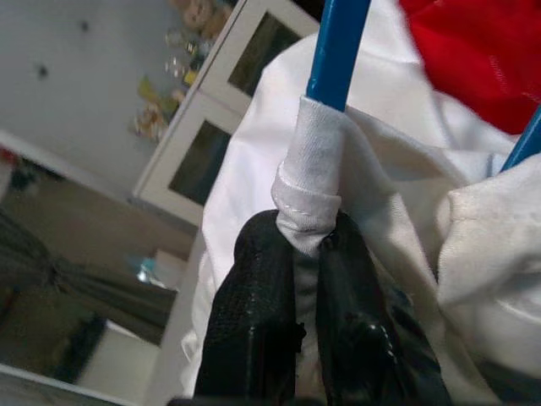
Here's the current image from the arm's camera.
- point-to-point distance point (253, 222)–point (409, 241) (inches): 1.5
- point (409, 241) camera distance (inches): 3.2
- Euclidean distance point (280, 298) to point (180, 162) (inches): 39.5
